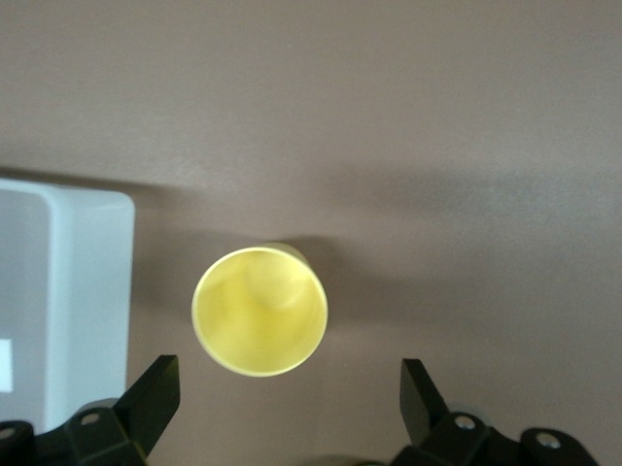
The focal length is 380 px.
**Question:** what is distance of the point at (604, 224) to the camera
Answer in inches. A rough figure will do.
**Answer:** 11 in

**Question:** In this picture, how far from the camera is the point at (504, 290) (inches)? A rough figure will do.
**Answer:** 12 in

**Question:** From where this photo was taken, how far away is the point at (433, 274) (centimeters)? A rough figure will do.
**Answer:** 29 cm

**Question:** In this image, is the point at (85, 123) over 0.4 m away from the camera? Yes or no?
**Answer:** No

